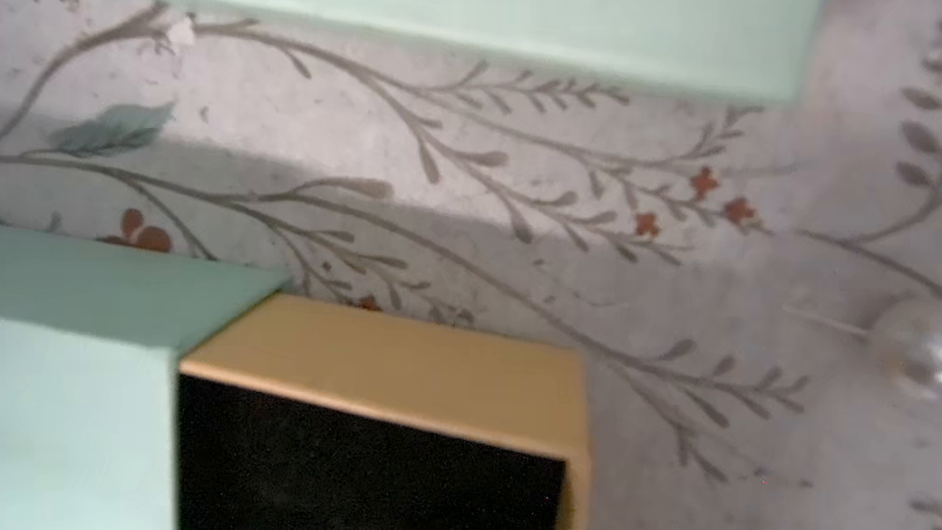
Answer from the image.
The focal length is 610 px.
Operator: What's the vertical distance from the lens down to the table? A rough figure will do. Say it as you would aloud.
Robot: Ten centimetres.
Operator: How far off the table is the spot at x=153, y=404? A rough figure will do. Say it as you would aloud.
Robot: Three centimetres.
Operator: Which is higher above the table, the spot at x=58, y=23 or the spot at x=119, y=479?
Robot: The spot at x=119, y=479.
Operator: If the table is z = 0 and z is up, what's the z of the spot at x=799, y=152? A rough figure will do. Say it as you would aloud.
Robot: Zero centimetres.
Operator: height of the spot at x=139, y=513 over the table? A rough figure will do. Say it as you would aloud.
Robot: Four centimetres.
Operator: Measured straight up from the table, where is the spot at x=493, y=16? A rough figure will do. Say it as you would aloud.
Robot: Four centimetres.
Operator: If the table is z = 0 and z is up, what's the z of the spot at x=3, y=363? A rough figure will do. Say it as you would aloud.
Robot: Four centimetres.
